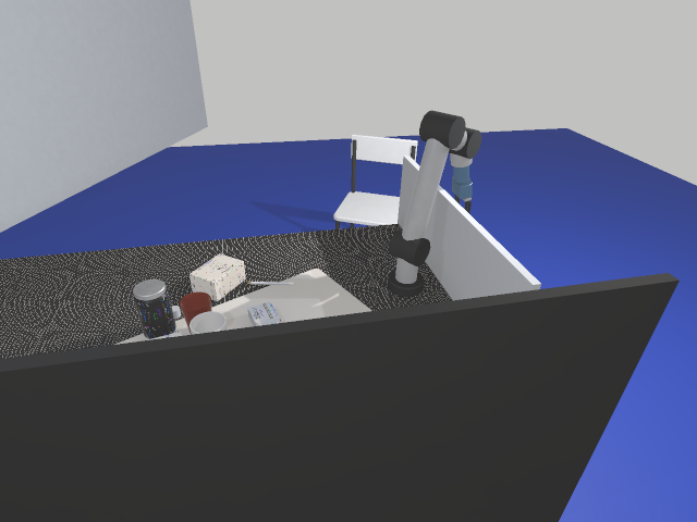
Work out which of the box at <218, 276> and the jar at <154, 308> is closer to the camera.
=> jar
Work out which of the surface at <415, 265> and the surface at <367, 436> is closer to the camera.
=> surface at <367, 436>
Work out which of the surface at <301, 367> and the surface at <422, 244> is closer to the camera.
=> surface at <301, 367>
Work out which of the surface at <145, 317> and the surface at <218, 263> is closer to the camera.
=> surface at <145, 317>
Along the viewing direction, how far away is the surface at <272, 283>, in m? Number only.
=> 1.38
